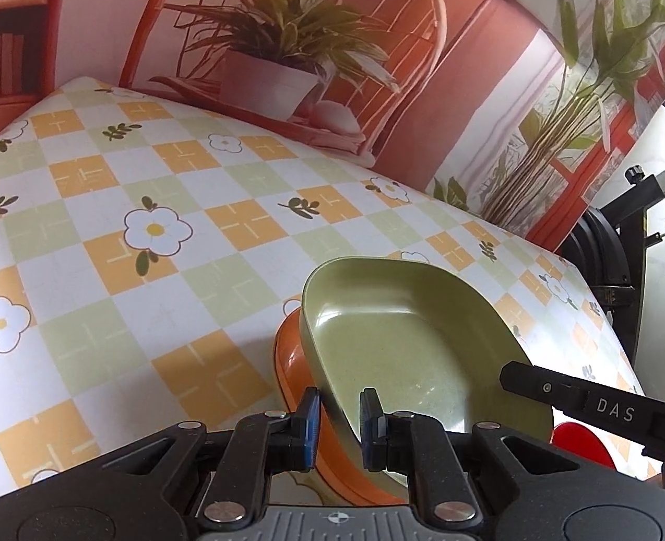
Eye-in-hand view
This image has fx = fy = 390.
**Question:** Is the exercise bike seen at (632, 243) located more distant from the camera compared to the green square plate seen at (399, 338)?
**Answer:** yes

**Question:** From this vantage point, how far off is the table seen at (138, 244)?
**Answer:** Its depth is about 25.0 centimeters.

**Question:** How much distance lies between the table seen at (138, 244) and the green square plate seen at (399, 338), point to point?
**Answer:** My estimate is 18.4 centimeters.

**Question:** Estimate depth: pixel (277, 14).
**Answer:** Close to 40.1 centimeters.

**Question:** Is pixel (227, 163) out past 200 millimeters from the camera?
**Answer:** yes

